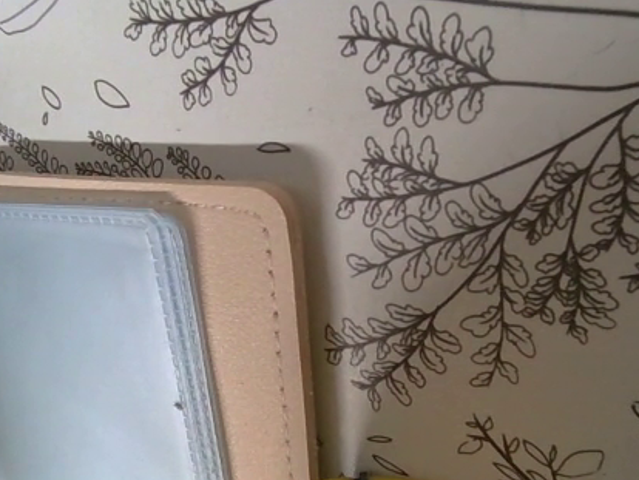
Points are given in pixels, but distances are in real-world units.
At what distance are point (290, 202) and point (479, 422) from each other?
0.128ft

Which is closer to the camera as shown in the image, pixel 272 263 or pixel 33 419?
pixel 272 263

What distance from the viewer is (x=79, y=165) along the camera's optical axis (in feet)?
0.333

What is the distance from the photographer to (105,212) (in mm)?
91

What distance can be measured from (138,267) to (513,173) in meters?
0.055

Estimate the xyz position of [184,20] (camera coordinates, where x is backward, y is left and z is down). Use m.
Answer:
(-0.084, 0.018, -0.030)

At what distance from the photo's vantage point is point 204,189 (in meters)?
0.085

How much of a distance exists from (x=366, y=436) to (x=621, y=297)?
42 mm

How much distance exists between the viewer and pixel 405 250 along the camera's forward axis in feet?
0.253

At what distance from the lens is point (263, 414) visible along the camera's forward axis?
90 mm

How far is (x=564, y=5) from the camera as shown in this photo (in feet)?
0.203

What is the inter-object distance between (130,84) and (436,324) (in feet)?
0.186

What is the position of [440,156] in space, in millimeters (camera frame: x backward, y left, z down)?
(-72, -14, -10)

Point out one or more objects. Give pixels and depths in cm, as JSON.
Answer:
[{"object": "holder", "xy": [253, 340], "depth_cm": 8.6}]

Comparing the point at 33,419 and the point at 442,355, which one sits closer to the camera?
the point at 442,355

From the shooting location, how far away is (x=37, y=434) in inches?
4.50

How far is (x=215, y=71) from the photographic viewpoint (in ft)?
0.276

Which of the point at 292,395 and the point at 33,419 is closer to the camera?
the point at 292,395
